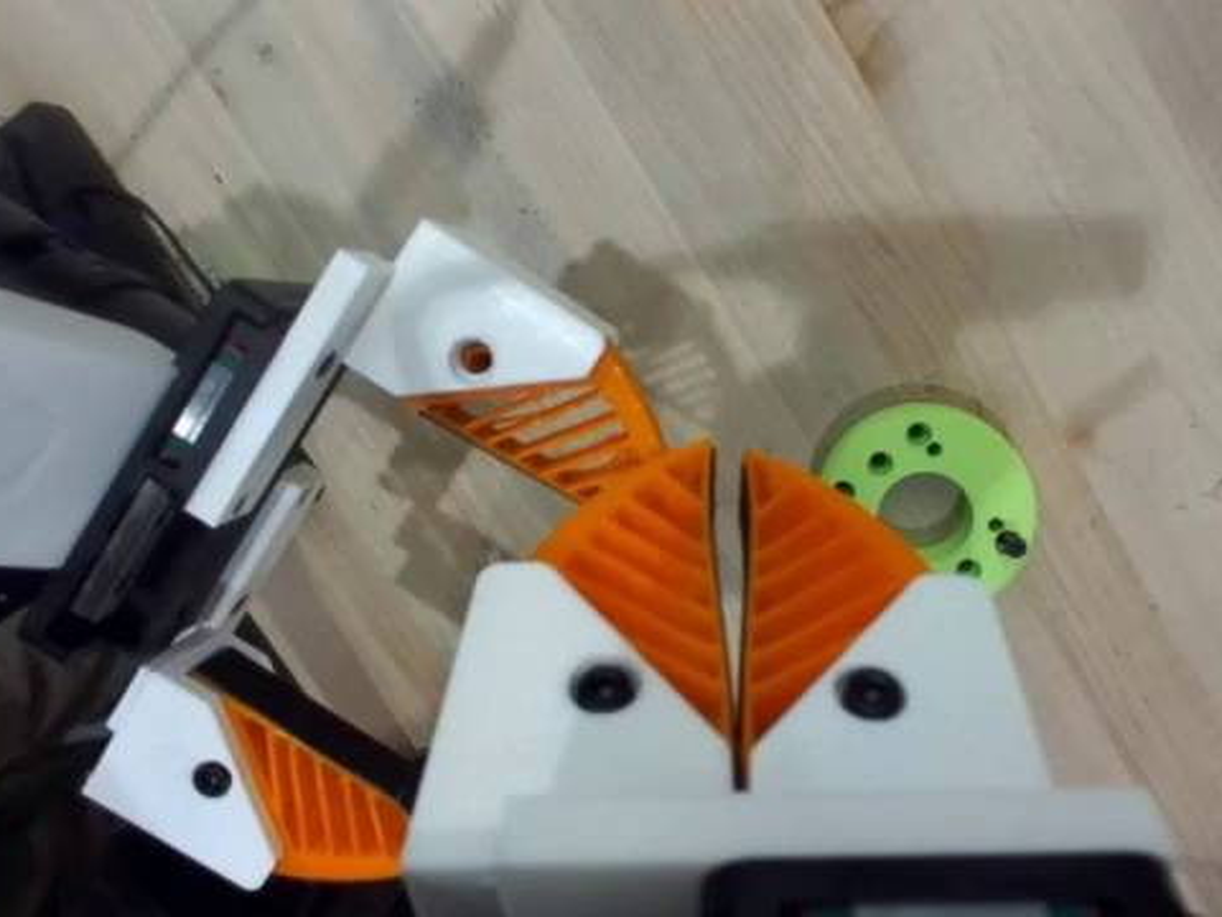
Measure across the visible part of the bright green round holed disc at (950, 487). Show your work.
Physical span ≈ 8.3 cm
Endpoints: (865, 418), (1028, 552)
Span in the image = √((1028 − 865)² + (552 − 418)²) = 211 px
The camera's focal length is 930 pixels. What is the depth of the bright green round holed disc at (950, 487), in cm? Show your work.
Distance from the camera = focal length × physical span / span in the image = 930 × 8.3 / 211 = 36.6 cm
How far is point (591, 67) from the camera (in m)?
0.371
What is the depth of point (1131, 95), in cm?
35.2
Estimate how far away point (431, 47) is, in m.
0.376
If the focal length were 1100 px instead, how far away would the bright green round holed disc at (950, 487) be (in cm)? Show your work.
Distance from the camera = focal length × physical span / span in the image = 1100 × 8.3 / 211 = 43.3 cm
